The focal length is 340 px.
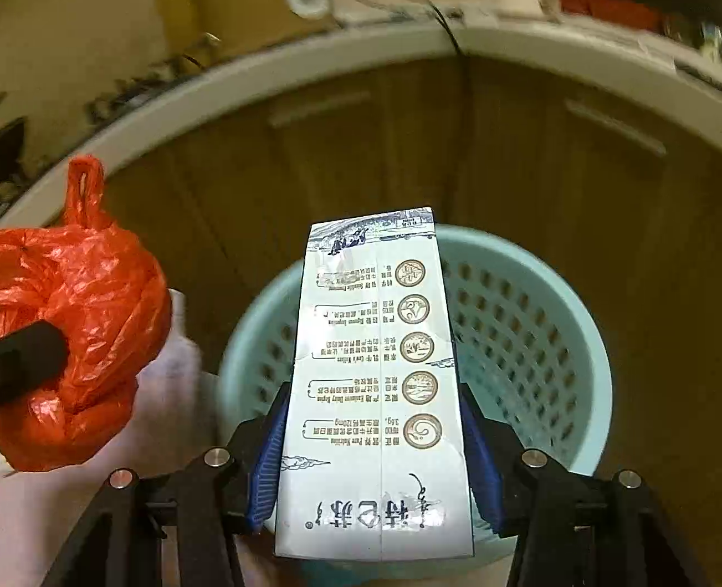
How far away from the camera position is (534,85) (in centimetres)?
34.2

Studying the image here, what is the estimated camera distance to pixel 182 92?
0.311m

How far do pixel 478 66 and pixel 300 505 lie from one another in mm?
552

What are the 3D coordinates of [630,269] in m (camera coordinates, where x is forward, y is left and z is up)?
(0.332, -0.338, 0.036)

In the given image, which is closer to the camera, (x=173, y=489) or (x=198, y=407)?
(x=173, y=489)

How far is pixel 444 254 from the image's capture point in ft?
0.977

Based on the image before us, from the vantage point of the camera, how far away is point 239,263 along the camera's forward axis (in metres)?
0.512

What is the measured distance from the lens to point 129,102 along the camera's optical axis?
0.443m

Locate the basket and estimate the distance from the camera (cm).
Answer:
(533,348), 26.5 cm

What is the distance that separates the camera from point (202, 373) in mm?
234

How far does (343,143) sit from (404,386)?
1.431 ft

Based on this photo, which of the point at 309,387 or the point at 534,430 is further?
the point at 534,430

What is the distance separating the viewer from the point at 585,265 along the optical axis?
0.411 metres

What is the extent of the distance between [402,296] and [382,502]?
0.221 feet

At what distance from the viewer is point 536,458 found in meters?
0.068

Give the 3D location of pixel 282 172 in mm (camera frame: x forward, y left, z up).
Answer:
(449, 111, 170)

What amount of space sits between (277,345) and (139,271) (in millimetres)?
184

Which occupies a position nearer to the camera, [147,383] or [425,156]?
[147,383]
